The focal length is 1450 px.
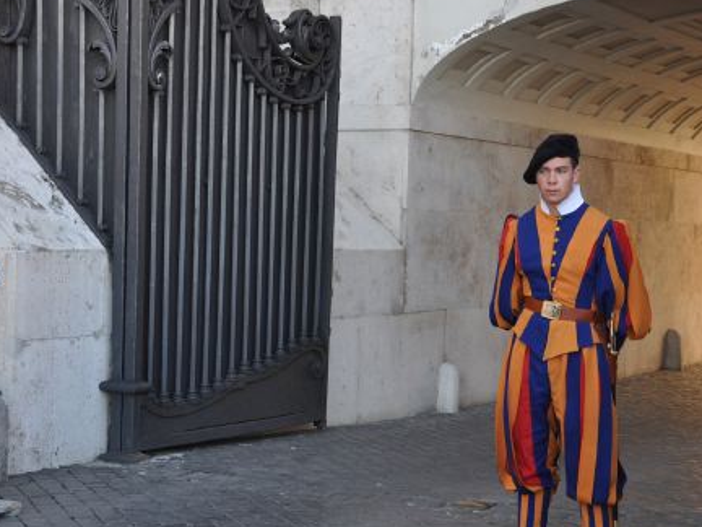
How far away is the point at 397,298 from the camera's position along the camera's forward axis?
1114 cm

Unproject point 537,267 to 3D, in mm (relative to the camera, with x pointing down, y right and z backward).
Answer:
(15, 700, -5472)

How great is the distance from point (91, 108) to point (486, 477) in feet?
10.6

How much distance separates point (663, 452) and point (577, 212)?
485 cm

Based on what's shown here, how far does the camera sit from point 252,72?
30.9 ft

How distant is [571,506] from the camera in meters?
7.69

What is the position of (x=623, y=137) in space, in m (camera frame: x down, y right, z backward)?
(-1.28, 2.76, -14.78)

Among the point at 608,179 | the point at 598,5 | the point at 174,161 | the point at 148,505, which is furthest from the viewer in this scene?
the point at 608,179

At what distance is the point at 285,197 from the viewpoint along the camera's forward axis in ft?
31.9

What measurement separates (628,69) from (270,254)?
522 cm

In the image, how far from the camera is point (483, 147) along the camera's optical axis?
1236 cm

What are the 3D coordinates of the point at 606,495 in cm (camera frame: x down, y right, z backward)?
(85, 94, -533)

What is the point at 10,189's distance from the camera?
8200mm

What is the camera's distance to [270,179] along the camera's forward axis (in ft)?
31.7

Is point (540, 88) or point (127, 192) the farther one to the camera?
point (540, 88)

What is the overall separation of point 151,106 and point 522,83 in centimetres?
486

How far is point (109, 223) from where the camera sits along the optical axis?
28.1 feet

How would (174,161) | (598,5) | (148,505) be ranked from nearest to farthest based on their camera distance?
1. (148,505)
2. (174,161)
3. (598,5)

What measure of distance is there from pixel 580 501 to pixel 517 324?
71cm

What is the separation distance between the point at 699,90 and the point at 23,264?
9.35m

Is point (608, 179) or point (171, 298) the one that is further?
point (608, 179)

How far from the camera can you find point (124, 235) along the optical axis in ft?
27.9
